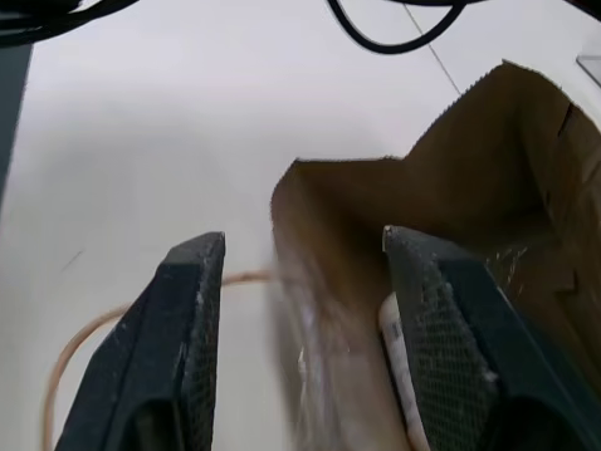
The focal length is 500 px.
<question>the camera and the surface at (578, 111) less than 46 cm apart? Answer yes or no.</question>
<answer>yes</answer>
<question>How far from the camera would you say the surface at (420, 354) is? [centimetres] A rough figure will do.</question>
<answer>~8 cm</answer>
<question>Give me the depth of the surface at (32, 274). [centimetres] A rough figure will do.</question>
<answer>~25 cm</answer>
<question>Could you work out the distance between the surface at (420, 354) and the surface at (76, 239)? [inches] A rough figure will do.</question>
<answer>~9 in</answer>
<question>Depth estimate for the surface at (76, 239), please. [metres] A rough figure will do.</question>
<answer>~0.27 m</answer>
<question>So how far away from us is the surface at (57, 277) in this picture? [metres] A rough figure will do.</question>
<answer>~0.25 m</answer>
